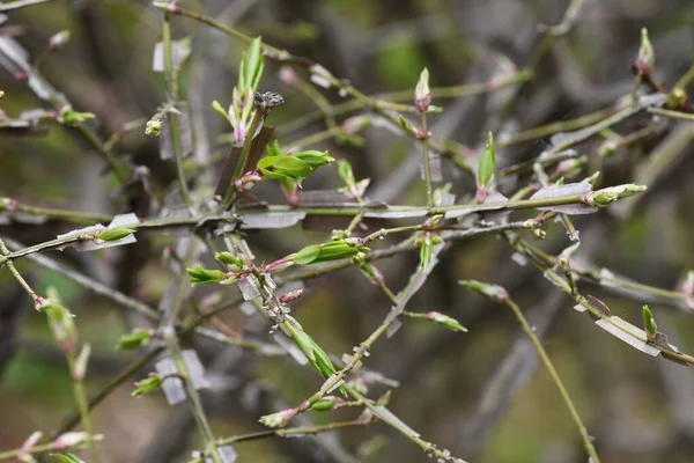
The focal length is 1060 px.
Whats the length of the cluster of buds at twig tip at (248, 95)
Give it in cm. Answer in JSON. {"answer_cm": 2.7}
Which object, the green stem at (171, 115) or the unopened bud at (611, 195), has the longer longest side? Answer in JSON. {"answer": "green stem"}
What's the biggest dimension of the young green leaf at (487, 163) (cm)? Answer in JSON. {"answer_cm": 1.4}
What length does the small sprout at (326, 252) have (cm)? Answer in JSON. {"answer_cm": 1.9}
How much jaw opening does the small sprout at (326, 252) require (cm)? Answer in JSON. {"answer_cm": 0.4}
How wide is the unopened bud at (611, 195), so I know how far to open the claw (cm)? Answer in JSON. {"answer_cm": 0.3}
